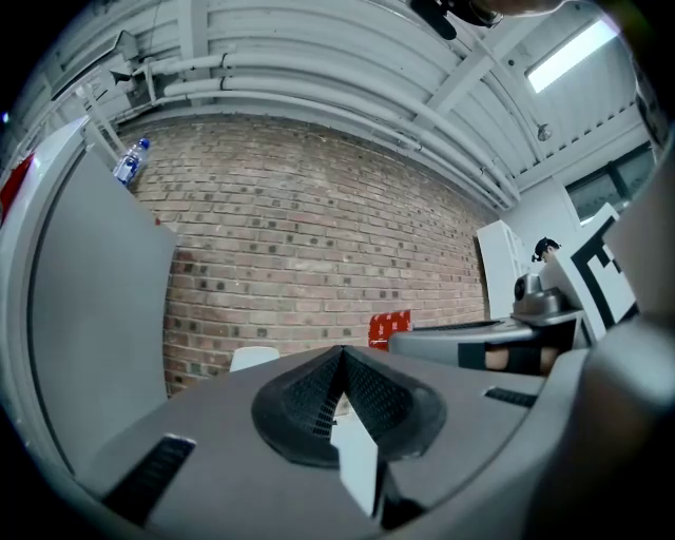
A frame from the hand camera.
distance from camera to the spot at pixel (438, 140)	98.2 centimeters
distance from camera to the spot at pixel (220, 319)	53.3 centimeters
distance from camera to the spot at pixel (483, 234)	114.9 centimeters
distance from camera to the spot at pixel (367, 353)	9.5 centimeters
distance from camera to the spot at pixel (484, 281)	119.8 centimeters
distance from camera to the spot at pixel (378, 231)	88.1 centimeters
